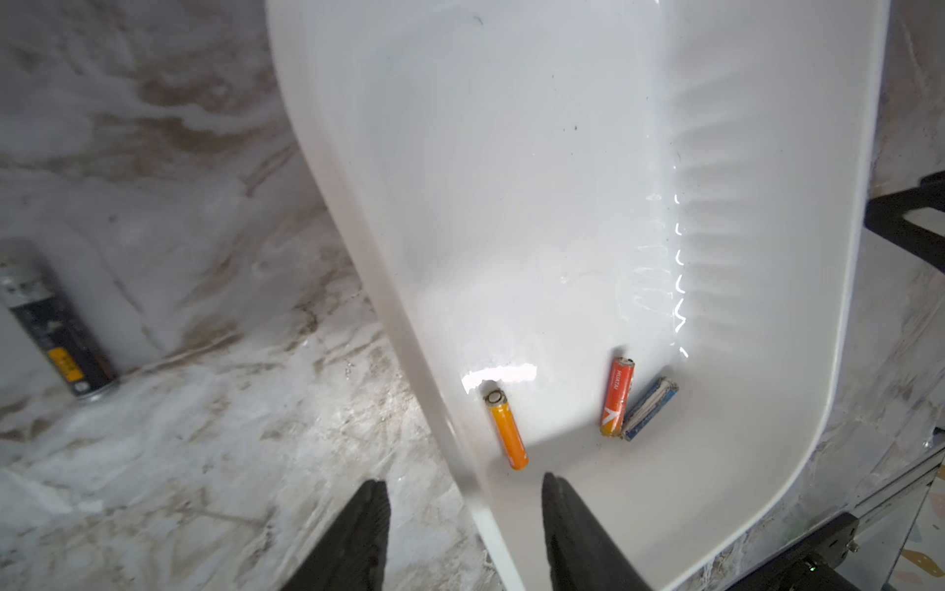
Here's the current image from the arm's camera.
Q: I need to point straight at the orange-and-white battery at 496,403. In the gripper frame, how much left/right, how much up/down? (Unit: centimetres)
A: Right 1.4 centimetres and down 2.3 centimetres
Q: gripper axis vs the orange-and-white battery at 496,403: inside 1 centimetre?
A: No
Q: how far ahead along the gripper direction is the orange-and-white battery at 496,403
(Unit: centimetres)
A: ~6.1 centimetres
